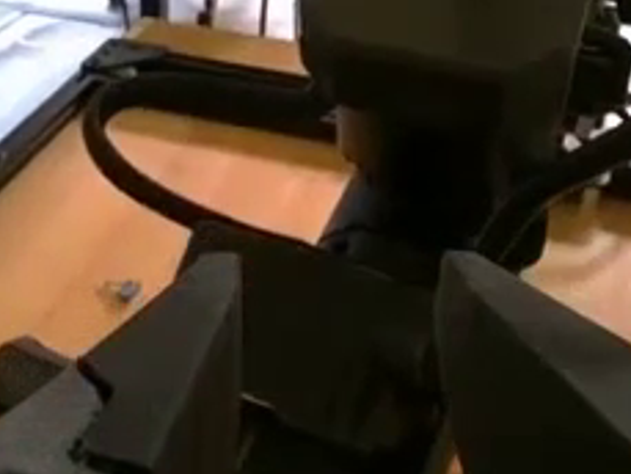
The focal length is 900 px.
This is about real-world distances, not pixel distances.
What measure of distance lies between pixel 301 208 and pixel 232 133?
0.12 m

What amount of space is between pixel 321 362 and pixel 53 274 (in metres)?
0.43

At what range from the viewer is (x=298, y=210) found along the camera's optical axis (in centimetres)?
65.7

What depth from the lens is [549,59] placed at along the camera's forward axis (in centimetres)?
19.2

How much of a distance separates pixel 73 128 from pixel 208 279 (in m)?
0.67

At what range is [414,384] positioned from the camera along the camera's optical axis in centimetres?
19.0

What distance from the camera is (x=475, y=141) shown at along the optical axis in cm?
20.6

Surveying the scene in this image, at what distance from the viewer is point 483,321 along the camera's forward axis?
0.09 m

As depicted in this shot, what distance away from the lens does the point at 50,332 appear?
0.54 meters

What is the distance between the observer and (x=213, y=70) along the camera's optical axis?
78.7 centimetres

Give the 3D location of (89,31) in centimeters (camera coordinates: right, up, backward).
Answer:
(-79.2, 71.6, -301.1)

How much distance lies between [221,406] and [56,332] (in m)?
0.47

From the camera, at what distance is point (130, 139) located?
71.9 cm

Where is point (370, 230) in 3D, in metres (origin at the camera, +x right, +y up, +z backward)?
(0.015, 0.002, -0.251)

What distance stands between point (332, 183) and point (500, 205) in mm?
460

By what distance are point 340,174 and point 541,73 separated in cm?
50.8

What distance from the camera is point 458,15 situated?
7.64 inches

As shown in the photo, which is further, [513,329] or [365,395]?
[365,395]

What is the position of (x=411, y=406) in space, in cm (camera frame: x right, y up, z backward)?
(1.9, -3.5, -19.3)
